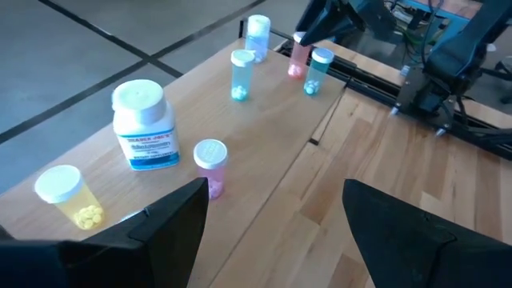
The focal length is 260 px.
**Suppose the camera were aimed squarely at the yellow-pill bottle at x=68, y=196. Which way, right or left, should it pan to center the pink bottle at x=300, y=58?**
right

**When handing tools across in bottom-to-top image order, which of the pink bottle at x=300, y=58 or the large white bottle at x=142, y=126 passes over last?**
the pink bottle

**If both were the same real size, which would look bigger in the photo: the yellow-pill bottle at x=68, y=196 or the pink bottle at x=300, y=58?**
the yellow-pill bottle

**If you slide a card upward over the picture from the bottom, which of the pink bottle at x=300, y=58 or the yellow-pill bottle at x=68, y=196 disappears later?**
the pink bottle

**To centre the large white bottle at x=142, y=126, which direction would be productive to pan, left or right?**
left

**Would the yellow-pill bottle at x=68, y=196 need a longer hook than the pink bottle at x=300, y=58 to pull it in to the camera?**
no

